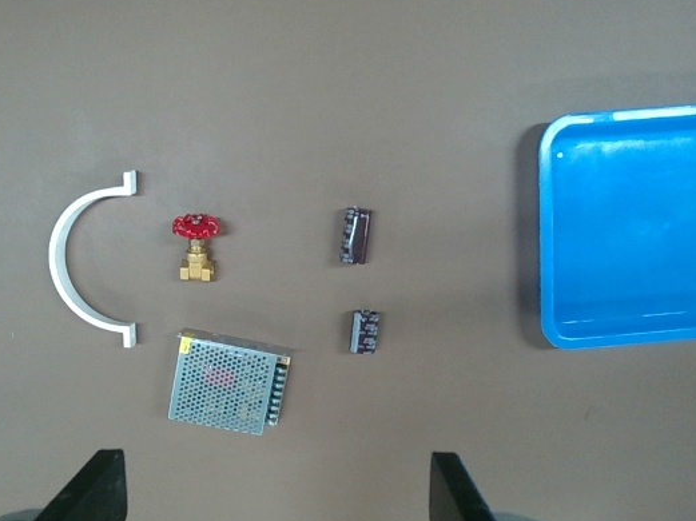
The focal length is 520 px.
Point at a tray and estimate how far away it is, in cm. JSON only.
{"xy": [636, 182], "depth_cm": 59.9}
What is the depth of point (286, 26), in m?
0.565
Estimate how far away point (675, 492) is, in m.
0.662
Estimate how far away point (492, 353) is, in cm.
62.7
